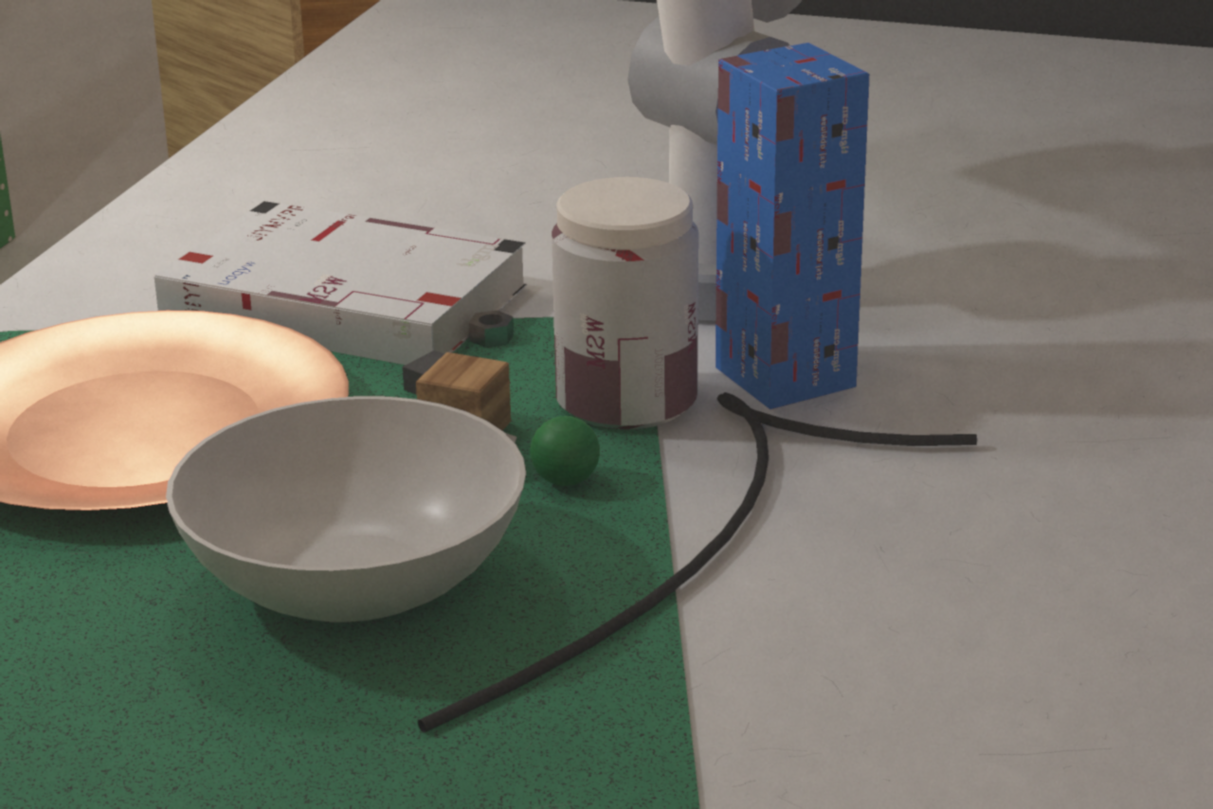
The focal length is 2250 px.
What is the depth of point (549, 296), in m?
1.525
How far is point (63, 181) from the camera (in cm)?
338.5
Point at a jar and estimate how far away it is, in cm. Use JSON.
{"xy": [625, 302], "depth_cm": 130.2}
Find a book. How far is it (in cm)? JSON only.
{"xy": [347, 279], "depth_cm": 147.0}
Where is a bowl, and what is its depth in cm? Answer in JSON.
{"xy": [347, 504], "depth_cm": 124.6}
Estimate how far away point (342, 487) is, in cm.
125.0
